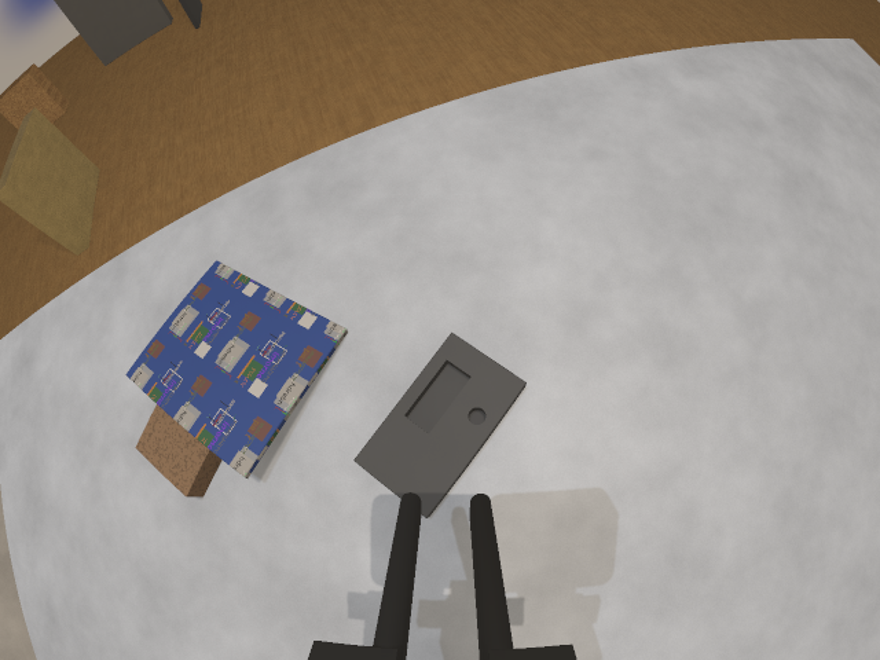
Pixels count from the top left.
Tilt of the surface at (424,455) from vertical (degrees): 90
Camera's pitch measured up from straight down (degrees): 21
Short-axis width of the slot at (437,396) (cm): 1.6
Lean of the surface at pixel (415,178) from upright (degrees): 90
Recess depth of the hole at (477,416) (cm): 0.9
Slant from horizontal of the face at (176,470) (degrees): 0
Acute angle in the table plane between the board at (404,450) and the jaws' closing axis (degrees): 54
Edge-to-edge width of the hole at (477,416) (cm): 0.9
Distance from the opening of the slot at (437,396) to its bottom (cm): 0.7
